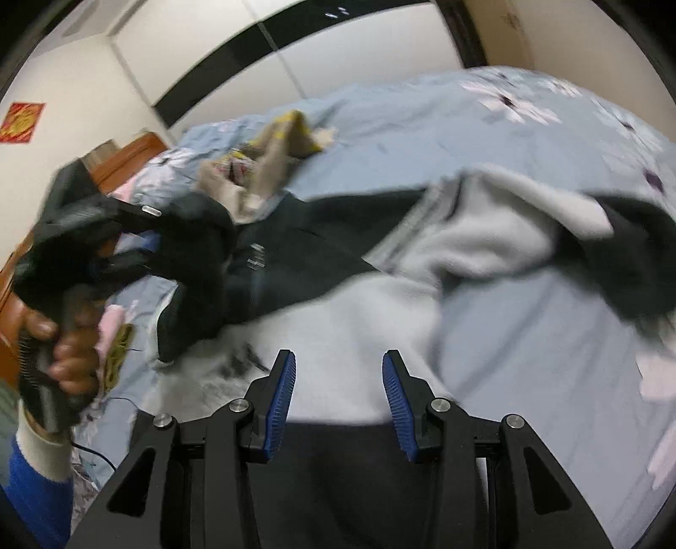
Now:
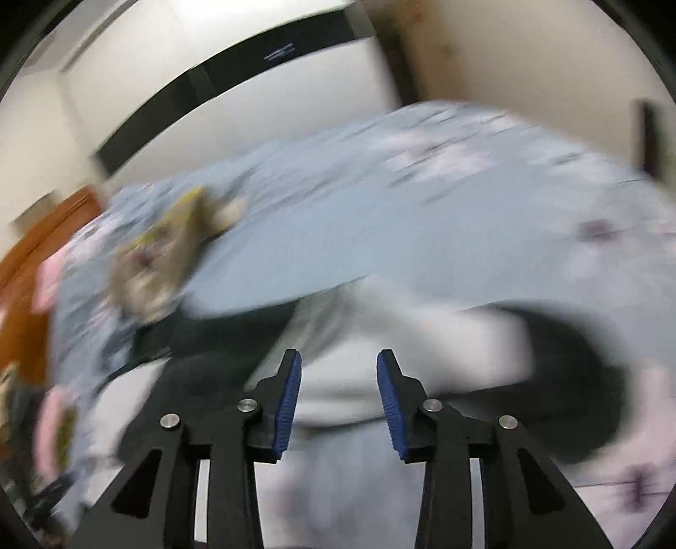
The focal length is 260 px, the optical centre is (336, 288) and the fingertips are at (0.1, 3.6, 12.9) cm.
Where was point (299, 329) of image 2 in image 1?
[420, 209]
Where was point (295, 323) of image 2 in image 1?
[420, 201]
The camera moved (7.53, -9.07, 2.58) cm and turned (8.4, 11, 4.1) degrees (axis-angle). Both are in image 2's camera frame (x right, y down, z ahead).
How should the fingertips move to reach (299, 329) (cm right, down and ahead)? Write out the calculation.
Match in image 1: (420, 209)
Lens distortion: too large to triangulate
Depth by eye ~ 25.0 cm
Right of the camera ~ -3.7 cm
Down from the camera ~ 4.0 cm
From the fingertips = (right, down, depth) - fingertips = (-3.7, 4.0, 25.0) - (0.1, 3.6, 12.9) = (-3.8, 0.4, 12.1) cm
Would closing now pinch that exact spot? no
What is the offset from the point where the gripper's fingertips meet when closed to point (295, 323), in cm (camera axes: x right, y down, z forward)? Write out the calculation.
Match in image 1: (420, 201)
Lens distortion: too large to triangulate
Depth by eye ~ 25.6 cm
Right of the camera ~ -4.2 cm
Down from the camera ~ 3.5 cm
From the fingertips = (right, down, depth) - fingertips = (-4.2, 3.5, 25.6) - (0.1, 3.6, 12.9) = (-4.3, -0.1, 12.7) cm
Would closing now pinch that exact spot? no
